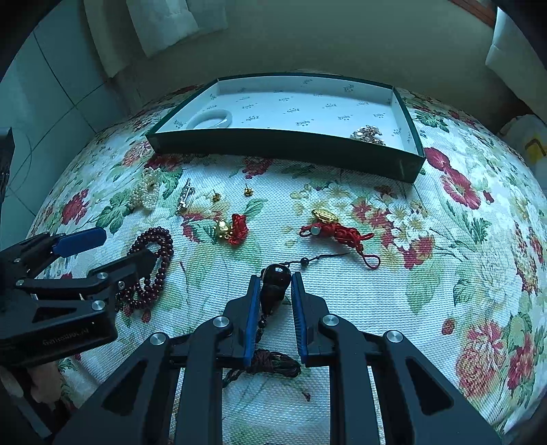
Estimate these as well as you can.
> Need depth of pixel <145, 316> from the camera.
Approx. 134 mm
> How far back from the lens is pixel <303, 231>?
Approx. 155 mm
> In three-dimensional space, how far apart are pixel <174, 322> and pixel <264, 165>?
Approx. 168 mm
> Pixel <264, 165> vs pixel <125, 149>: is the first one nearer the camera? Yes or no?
Yes
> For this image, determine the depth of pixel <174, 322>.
Approx. 131 mm
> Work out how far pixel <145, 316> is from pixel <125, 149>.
Approx. 320 mm
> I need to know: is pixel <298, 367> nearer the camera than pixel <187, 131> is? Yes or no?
Yes
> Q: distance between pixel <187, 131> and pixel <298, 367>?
Approx. 246 mm
